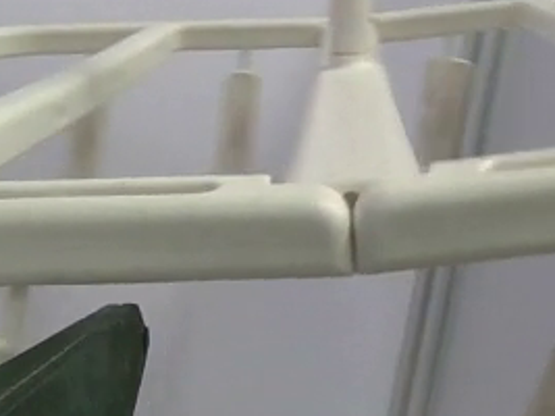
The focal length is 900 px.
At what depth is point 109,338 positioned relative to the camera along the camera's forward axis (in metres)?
0.14

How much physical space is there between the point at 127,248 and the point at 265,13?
0.52 meters

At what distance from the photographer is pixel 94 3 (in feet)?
1.80

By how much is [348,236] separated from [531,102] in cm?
67.1

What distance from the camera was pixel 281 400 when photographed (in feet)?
2.41

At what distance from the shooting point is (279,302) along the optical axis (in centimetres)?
71.4

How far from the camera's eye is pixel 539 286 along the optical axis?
77.1 centimetres

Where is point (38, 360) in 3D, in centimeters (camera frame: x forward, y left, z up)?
(11.7, 3.0, -1.9)

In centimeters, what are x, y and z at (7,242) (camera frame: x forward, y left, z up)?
(13.3, 3.8, -0.5)

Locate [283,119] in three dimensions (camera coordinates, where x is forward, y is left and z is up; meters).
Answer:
(0.696, -0.007, 0.068)

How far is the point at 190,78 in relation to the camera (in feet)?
2.03

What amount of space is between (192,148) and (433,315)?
0.32 meters

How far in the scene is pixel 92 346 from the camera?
0.419 ft

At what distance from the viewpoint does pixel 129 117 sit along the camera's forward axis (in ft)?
1.96

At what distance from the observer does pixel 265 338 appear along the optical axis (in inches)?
27.88
